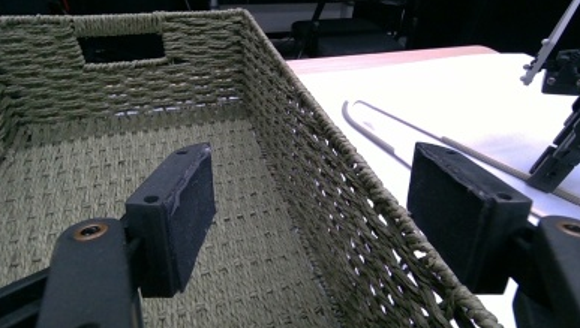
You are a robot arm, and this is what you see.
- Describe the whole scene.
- An open gripper with dark finger pads is positioned over the side of an empty, woven greenish-brown basket. To the right is a white surface with a thin, bent, light-colored rod or tube on it and some black mechanical parts near the edge. The background is dark and hard to make out.
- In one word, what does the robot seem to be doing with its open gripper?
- Grasping
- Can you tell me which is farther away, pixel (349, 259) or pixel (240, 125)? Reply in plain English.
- That would be pixel (240, 125).
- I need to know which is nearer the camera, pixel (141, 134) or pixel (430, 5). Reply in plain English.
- Pixel (141, 134) is the nearer one.
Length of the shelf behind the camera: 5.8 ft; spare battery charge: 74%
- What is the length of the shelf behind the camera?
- 5.8 ft
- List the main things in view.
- Woven basket, black gripper fingers, thin bent rod or tube, white surface, black mechanical parts
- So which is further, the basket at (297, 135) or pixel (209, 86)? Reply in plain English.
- Pixel (209, 86) is the more distant one.
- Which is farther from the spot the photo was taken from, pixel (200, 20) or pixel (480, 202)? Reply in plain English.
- My answer is pixel (200, 20).
